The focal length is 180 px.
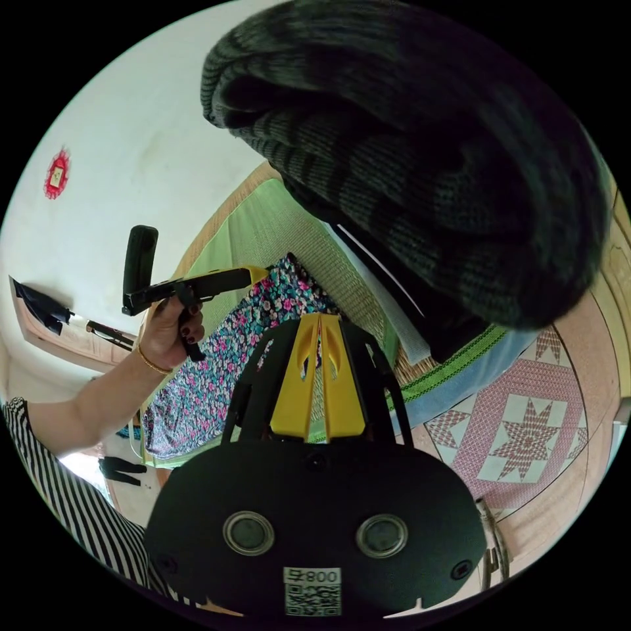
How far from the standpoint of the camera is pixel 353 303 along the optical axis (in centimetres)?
22.8

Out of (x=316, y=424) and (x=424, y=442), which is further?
(x=424, y=442)

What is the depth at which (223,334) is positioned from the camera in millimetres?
361

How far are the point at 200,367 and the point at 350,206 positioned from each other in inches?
18.59

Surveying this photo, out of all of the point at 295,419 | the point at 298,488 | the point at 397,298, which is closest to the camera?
the point at 298,488

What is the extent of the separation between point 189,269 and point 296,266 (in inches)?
28.87

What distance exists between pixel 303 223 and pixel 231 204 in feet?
1.948

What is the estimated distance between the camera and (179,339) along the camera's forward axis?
0.207 meters

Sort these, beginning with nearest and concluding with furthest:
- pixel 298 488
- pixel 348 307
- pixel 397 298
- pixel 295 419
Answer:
pixel 298 488 < pixel 295 419 < pixel 397 298 < pixel 348 307

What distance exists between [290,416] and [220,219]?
898 millimetres

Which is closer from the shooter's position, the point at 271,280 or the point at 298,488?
the point at 298,488

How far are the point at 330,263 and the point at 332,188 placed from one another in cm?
20.5

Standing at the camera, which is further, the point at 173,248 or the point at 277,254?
the point at 173,248

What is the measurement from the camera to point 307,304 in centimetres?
25.7

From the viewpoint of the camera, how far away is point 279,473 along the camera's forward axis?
4.1 cm

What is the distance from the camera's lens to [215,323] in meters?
0.419

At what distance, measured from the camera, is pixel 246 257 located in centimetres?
42.2

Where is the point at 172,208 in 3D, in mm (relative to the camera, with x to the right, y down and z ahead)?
(-740, -575, 671)

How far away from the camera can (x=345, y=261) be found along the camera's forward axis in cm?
25.6

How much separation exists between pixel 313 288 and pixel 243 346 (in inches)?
6.47

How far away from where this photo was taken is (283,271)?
0.304 metres

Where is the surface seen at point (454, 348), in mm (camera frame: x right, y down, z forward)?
(106, 21, 121)

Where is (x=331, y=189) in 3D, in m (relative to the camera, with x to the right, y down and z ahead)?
(0.006, -0.055, 0.067)
